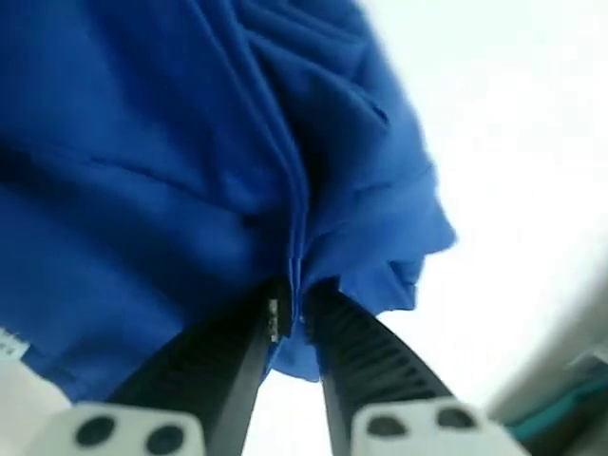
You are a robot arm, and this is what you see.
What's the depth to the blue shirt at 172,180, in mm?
approx. 128 mm
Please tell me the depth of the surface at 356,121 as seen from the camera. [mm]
approx. 115 mm
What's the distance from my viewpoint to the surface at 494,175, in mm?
approx. 132 mm
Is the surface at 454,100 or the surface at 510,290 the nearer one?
the surface at 454,100
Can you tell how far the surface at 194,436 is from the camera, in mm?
approx. 71 mm
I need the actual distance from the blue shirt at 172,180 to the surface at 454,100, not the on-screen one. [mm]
approx. 85 mm
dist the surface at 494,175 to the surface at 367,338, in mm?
approx. 67 mm
